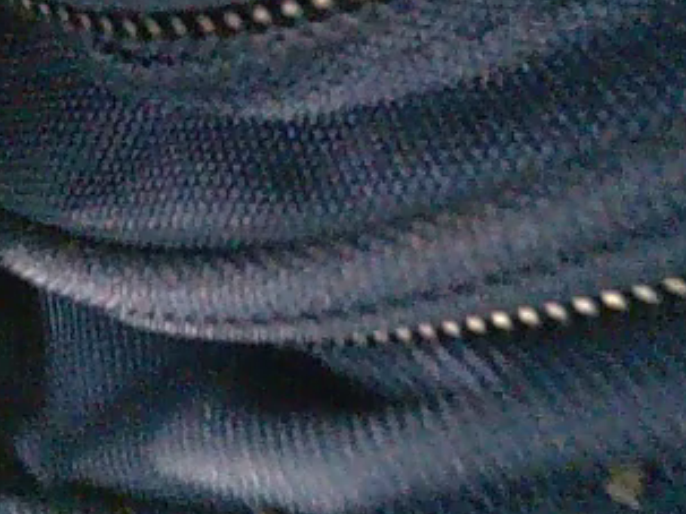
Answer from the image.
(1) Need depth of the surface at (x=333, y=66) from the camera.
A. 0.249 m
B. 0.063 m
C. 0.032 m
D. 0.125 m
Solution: B
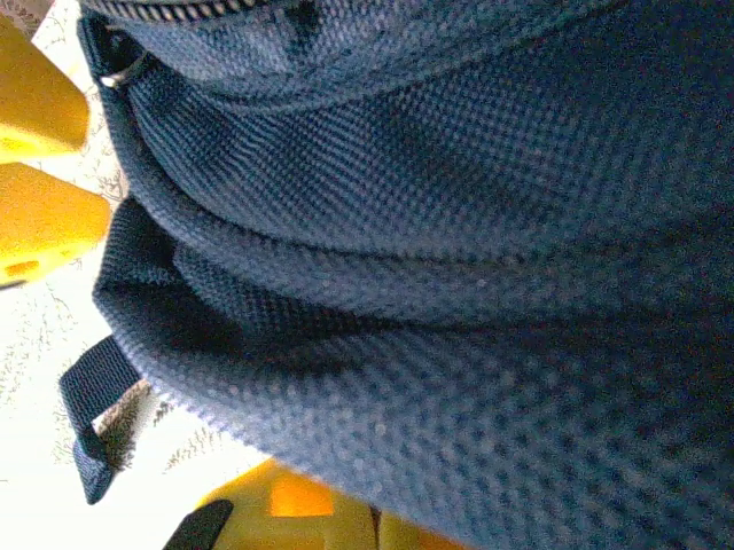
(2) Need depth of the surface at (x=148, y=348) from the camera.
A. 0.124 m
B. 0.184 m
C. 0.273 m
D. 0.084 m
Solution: D
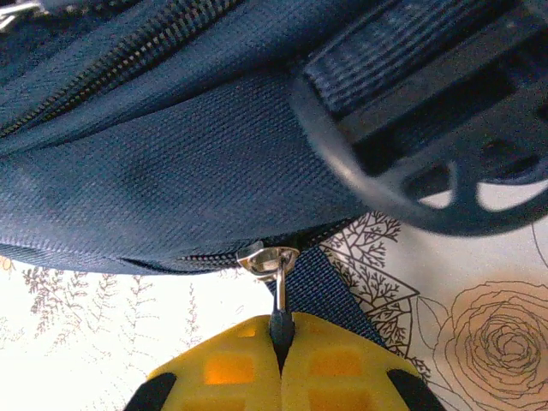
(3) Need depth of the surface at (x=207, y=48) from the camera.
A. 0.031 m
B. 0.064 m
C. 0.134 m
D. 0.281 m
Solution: B
